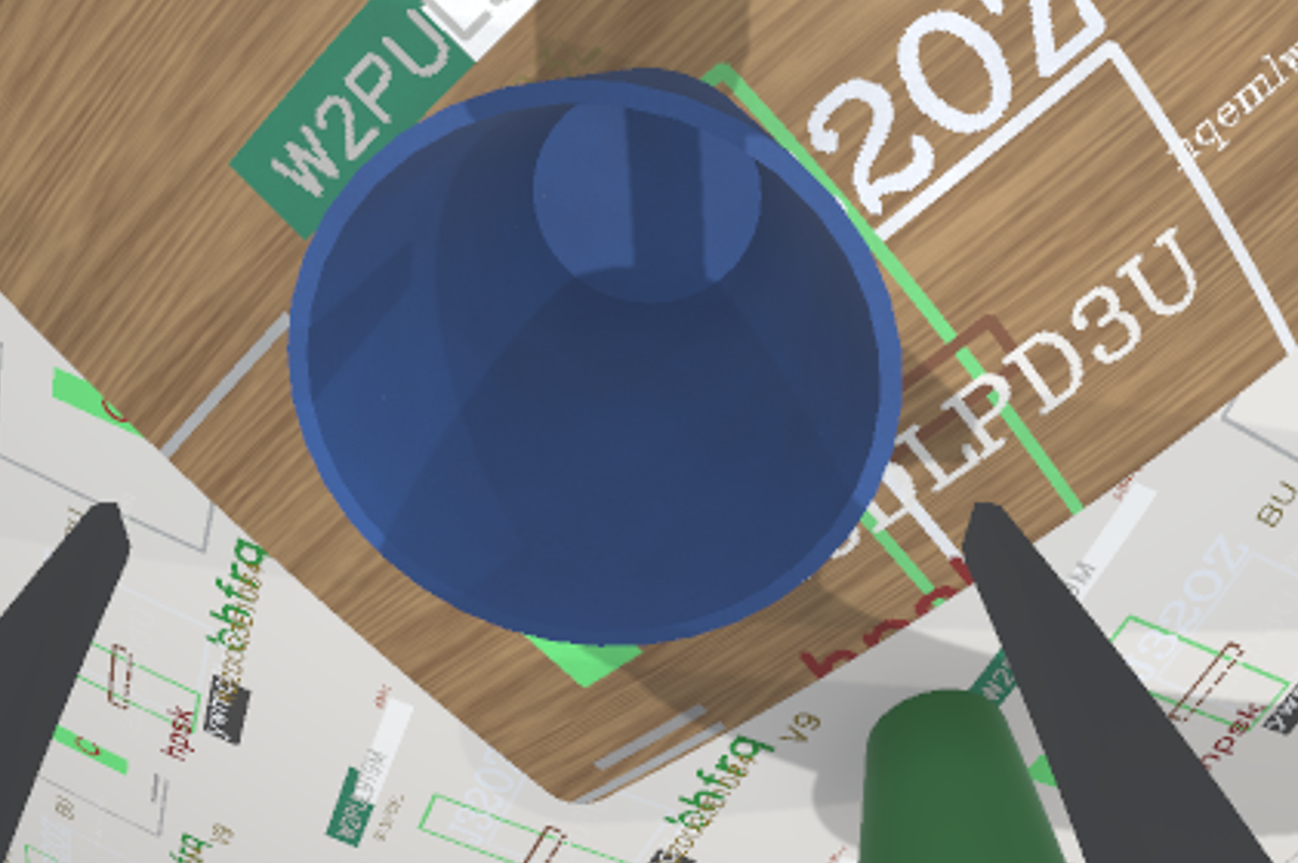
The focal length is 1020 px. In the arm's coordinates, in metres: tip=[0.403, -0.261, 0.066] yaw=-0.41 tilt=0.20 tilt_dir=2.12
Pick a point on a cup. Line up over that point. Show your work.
Cup: pixel (596, 359)
Spot straight below the gripper: (643, 210)
Gap right in the picture ≈ -0.007 m
Gap up in the picture ≈ -0.026 m
Picture right, in the arm's axes = (cos(yaw), sin(yaw)) = (cos(-0.41), sin(-0.41)) = (0.917, -0.399)
Picture up, in the arm's axes = (-sin(yaw), cos(yaw)) = (0.399, 0.917)
Move = gap right × picture right + gap up × picture up = -0.007 × (0.917, -0.399) + (-0.026) × (0.399, 0.917) = (-0.017, -0.021) m
Target = tip + move = (0.403, -0.261) + (-0.017, -0.021) = (0.386, -0.282) m
Length of the move = √((-0.017)² + (-0.021)²) = 0.027 m
Lined up to begin with (within 0.02 m)? 0.027 ≥ 0.02, so no
